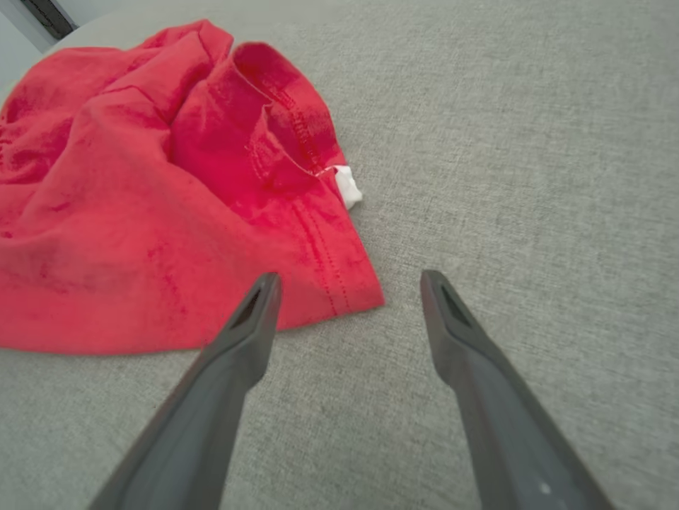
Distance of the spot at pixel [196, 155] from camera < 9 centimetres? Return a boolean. false
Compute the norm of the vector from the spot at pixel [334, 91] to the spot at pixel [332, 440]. about 18.0 centimetres
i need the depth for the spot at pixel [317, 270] about 13.1 centimetres
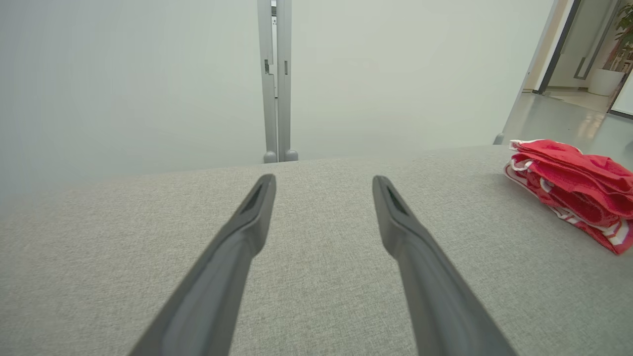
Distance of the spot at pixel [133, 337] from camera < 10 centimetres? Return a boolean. false
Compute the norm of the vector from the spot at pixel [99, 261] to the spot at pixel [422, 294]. about 29.3 centimetres
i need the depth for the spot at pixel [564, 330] about 18.9 centimetres
